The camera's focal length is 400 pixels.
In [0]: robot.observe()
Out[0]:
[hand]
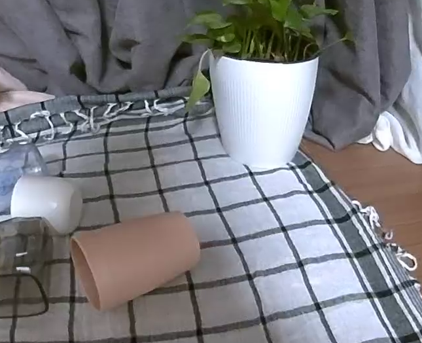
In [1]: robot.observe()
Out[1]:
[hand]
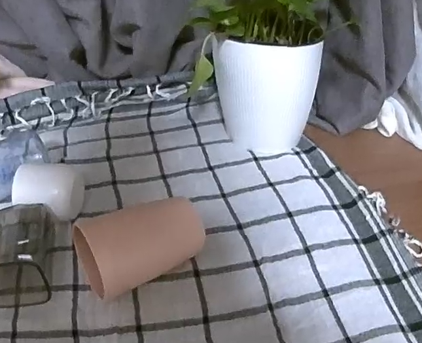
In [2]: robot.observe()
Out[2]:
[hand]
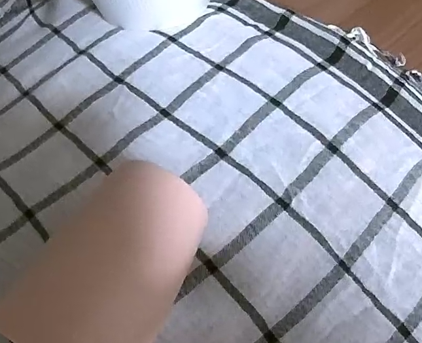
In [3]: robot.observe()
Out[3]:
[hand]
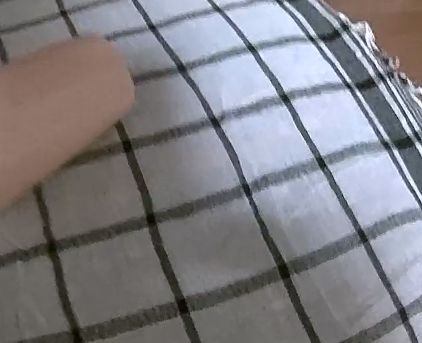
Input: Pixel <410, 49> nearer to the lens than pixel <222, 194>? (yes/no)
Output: no
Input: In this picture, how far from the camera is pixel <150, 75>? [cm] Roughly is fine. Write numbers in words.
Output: twenty-eight centimetres
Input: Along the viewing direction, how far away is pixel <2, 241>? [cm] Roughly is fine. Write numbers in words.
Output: twenty-one centimetres
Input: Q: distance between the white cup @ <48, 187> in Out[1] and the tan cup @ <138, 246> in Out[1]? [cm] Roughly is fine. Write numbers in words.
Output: thirteen centimetres
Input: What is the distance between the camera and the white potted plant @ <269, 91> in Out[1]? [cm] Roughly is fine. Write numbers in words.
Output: forty-seven centimetres
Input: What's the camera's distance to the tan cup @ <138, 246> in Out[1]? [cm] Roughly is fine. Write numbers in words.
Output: thirty-three centimetres
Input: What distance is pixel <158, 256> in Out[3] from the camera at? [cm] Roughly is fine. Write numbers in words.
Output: twenty-one centimetres
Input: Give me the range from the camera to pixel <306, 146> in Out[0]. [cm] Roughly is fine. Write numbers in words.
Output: sixty centimetres
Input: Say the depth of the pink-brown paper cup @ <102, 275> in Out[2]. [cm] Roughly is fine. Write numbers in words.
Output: sixteen centimetres
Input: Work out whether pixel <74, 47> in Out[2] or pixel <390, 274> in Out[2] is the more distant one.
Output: pixel <74, 47> in Out[2]
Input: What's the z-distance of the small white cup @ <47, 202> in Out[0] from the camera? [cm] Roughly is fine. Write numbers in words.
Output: forty centimetres
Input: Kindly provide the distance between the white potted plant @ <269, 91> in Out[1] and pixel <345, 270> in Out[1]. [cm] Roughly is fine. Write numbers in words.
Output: twenty-two centimetres
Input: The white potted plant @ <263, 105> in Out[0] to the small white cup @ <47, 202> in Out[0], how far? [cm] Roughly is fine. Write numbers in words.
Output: twenty-seven centimetres
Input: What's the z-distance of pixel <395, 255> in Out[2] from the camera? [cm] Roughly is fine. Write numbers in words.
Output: twenty-two centimetres
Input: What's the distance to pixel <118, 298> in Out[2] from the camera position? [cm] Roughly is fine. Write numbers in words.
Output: sixteen centimetres
